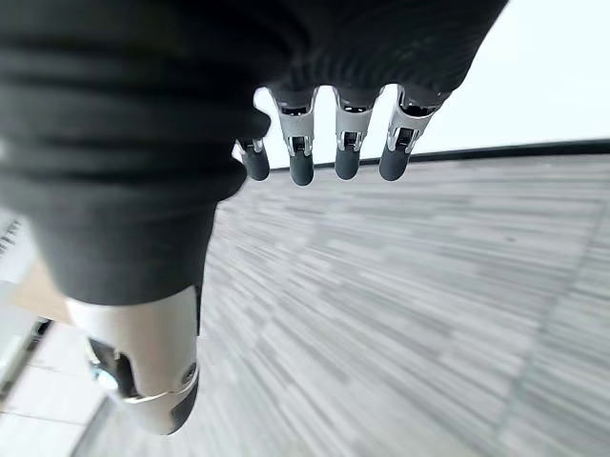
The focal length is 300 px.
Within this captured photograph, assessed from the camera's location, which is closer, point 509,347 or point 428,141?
point 509,347

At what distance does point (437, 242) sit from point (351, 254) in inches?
10.79

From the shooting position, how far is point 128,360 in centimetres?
12.4

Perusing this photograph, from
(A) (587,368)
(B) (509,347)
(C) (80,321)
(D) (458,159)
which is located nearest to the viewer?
(C) (80,321)

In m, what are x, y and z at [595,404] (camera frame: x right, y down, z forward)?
(0.498, 0.264, 0.475)

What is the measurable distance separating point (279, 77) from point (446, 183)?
952 mm

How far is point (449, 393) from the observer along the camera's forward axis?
0.627 m

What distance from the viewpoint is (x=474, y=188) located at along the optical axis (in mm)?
816

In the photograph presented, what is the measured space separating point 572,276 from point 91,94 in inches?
31.37

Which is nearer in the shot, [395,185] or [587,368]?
[587,368]

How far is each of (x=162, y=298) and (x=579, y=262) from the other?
77.8cm

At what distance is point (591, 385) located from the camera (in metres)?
0.490

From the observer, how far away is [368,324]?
0.837 metres

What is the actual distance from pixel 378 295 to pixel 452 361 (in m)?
0.249

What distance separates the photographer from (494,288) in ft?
2.197

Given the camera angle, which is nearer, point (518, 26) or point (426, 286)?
point (518, 26)

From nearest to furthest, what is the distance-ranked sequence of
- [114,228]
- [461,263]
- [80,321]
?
[114,228], [80,321], [461,263]

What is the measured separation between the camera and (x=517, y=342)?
59.4 centimetres

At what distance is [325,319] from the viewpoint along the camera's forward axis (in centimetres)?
94.8

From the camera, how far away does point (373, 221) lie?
3.308 feet

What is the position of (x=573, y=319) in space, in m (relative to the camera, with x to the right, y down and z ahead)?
(0.525, 0.143, 0.550)

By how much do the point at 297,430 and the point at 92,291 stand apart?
89.5cm

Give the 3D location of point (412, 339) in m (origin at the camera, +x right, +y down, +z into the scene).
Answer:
(0.301, 0.239, 0.736)
